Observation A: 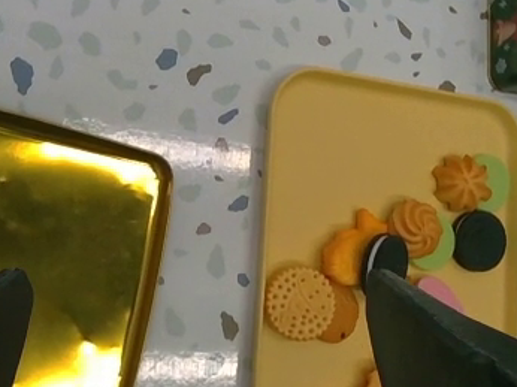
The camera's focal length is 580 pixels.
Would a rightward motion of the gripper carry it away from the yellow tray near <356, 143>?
Nope
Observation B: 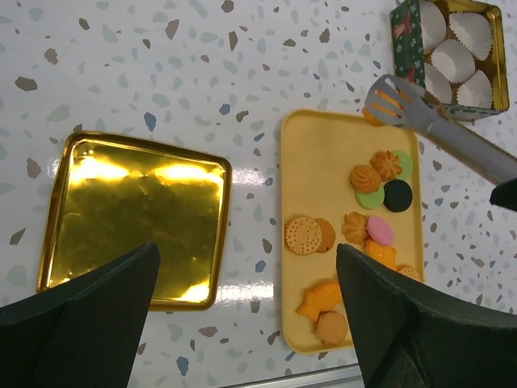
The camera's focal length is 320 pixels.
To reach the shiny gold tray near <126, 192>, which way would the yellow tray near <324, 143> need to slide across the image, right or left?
left
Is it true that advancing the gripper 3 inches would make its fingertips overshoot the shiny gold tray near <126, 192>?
Nope
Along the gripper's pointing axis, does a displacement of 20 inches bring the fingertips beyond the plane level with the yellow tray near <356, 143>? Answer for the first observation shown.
Yep
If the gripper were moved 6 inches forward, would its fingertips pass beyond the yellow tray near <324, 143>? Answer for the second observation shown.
Nope
